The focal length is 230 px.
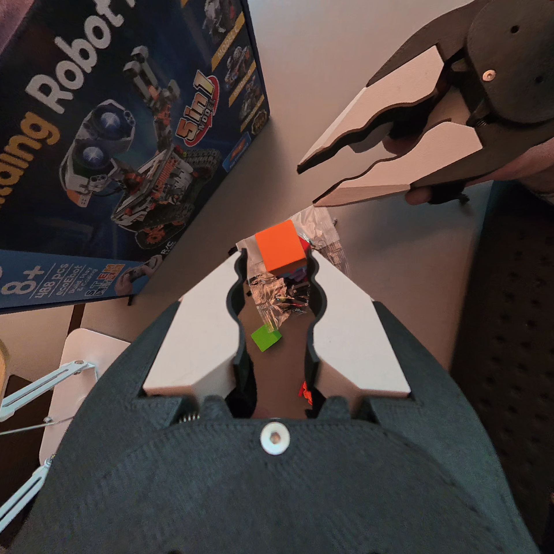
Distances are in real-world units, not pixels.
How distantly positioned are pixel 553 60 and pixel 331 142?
114 millimetres

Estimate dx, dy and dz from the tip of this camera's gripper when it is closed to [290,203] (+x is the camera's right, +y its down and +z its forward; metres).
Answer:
(0.018, -0.081, 0.153)

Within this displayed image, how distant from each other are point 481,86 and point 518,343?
232 millimetres

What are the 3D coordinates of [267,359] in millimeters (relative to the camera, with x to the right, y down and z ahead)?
(-13, 107, 299)

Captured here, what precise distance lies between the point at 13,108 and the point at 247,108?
20.4 cm

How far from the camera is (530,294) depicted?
22.9 centimetres

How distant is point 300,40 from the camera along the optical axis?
1.030 ft

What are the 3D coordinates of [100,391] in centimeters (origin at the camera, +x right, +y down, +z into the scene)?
(-4.7, 3.0, 6.2)

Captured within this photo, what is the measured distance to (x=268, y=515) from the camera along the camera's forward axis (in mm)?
40

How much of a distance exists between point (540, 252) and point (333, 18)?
0.374m

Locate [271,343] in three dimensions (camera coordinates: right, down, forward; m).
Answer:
(-0.007, 0.079, 0.276)

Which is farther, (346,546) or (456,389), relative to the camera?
(456,389)

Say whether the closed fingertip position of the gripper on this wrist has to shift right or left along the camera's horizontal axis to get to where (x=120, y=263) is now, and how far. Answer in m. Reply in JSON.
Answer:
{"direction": "left", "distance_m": 0.179}

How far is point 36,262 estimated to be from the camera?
18.5cm

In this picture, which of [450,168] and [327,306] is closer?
[327,306]

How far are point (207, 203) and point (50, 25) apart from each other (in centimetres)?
21.7

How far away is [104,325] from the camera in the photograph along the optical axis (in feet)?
1.150

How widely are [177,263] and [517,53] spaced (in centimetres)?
35.7

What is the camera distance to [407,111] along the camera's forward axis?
0.495ft

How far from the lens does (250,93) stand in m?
0.253

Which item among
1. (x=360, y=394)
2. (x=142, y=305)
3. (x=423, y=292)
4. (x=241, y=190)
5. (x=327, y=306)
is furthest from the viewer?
(x=142, y=305)

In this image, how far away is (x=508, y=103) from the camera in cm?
12.6

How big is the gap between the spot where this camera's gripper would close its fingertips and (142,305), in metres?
0.279

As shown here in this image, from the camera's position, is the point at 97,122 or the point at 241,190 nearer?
the point at 97,122

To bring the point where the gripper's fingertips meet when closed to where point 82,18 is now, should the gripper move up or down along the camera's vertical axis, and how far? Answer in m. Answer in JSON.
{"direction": "up", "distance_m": 0.118}

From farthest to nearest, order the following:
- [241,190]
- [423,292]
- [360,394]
[241,190] > [423,292] > [360,394]

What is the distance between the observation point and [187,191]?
274 millimetres
